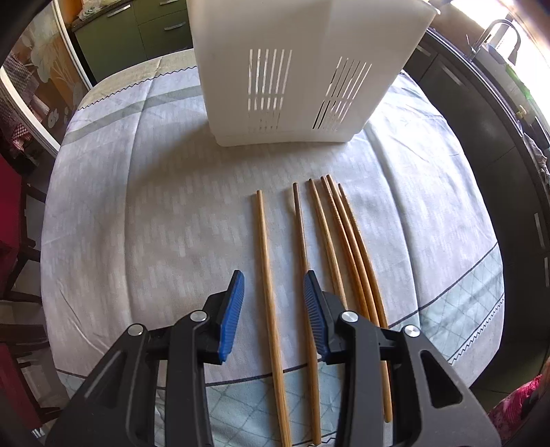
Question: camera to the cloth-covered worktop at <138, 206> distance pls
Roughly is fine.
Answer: 15 cm

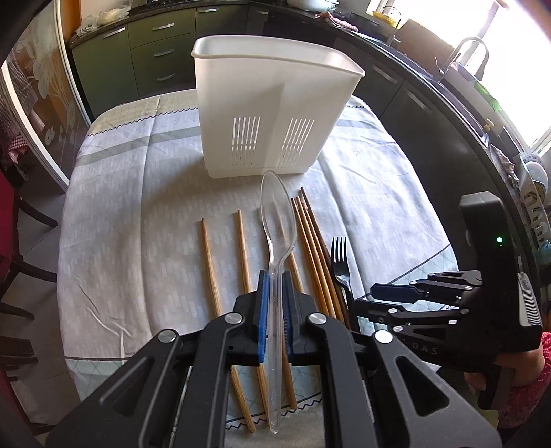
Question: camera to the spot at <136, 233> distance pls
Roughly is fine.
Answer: 20 cm

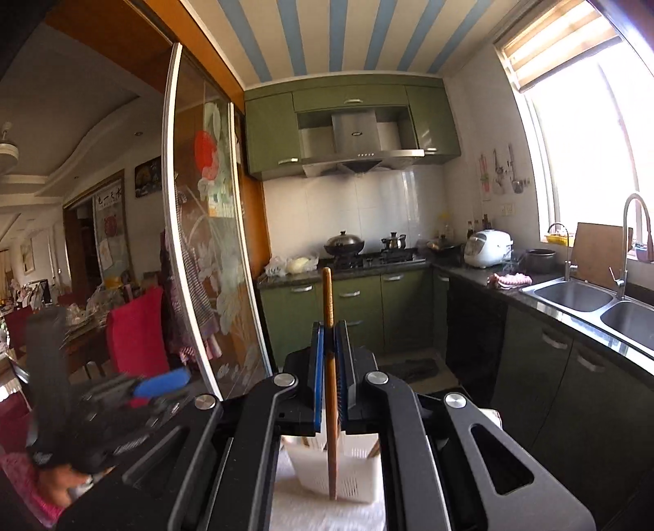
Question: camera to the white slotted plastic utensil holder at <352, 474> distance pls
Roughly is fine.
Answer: 26 cm

